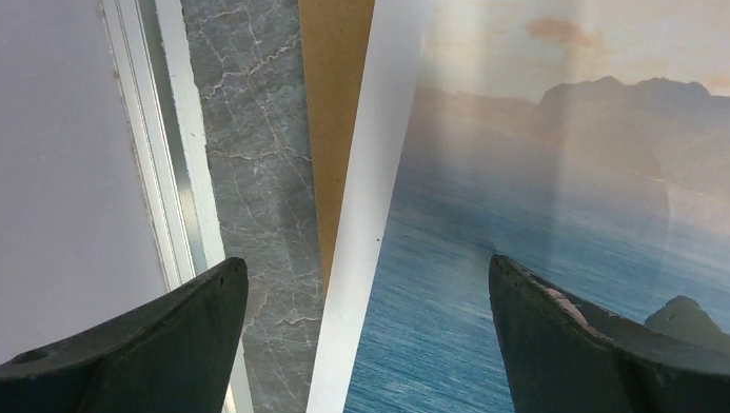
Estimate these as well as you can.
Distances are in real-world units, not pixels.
how far is it the spot at pixel column 375, row 116 to the spot at pixel column 205, row 141
A straight line from the spot at pixel column 375, row 116 to the spot at pixel column 205, row 141 would be 6.9 centimetres long.

Please give distance of the spot at pixel column 313, row 148 from the spot at pixel column 137, row 61.
As the crow flies, the spot at pixel column 313, row 148 to the spot at pixel column 137, row 61 is 11.8 centimetres.

If I'm looking through this camera, how far away is the spot at pixel column 205, row 141?
The z-distance from the camera to the spot at pixel column 205, row 141 is 17.4 centimetres.

Camera distance of the spot at pixel column 117, row 330?
Measured from the camera, the spot at pixel column 117, row 330 is 8.9 centimetres away.

Next, the distance between the spot at pixel column 117, row 330 and the spot at pixel column 689, row 192.
From the spot at pixel column 117, row 330 to the spot at pixel column 689, row 192 it is 14.7 centimetres.

Please identify which of the spot at pixel column 137, row 61 and the spot at pixel column 313, row 148 is nearest the camera.
Comparing the spot at pixel column 137, row 61 with the spot at pixel column 313, row 148, the nearer to the camera is the spot at pixel column 313, row 148.

